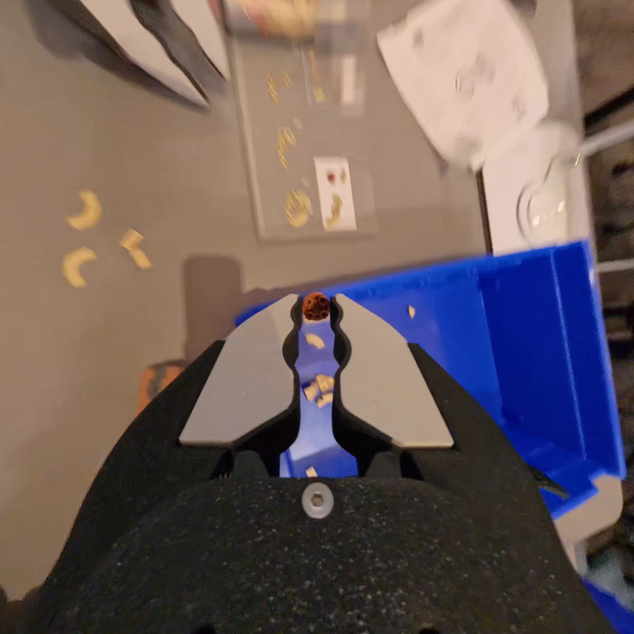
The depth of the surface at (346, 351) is 9 centimetres.
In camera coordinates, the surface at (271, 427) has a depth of 7 centimetres.
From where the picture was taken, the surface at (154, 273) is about 23 centimetres away.
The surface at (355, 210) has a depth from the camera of 28 centimetres.
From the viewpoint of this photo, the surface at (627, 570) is 156 centimetres away.
